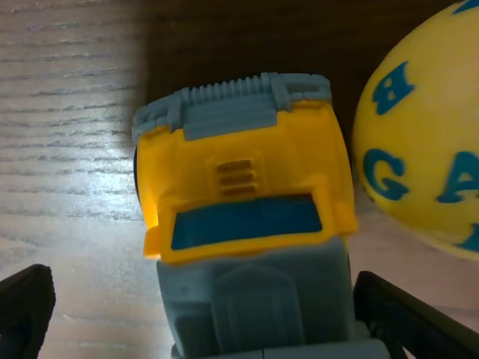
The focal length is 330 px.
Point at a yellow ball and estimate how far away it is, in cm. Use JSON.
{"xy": [440, 121], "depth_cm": 6.7}
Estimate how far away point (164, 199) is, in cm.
8.1
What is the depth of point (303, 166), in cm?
7.7
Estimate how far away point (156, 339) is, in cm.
18.3
